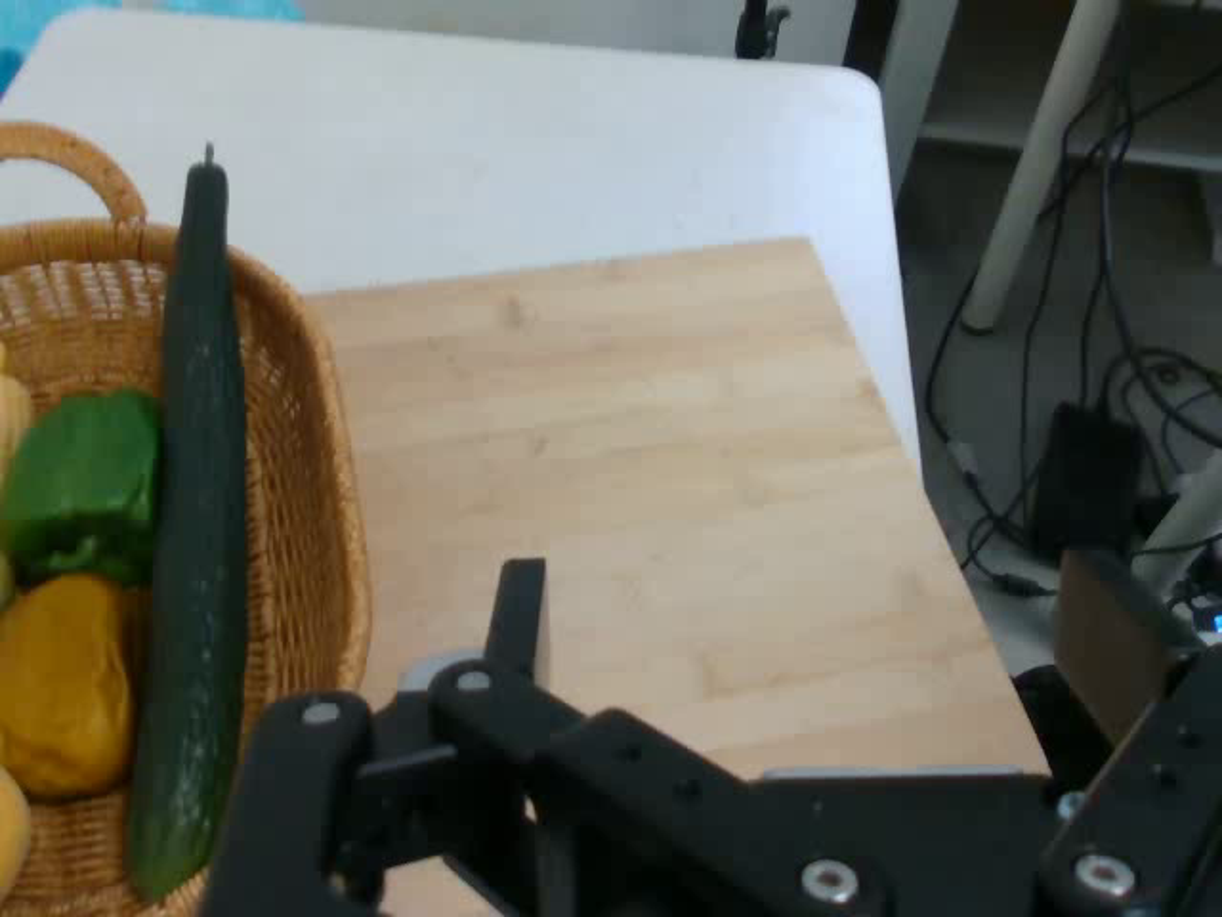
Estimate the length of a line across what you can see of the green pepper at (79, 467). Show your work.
Actual size ≈ 8.1 cm
Endpoints: (78, 571), (81, 395)
Size in pixels = √((81 − 78)² + (571 − 395)²) = 176 px
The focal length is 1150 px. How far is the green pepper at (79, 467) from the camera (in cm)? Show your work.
Depth = focal length × actual size / size in pixels = 1150 × 8.1 / 176 = 52.9 cm
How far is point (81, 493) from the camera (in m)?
0.49
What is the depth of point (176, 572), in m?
0.48
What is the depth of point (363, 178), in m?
0.74
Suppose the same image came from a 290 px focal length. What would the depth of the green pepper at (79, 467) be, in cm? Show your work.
Depth = focal length × actual size / size in pixels = 290 × 8.1 / 176 = 13.3 cm
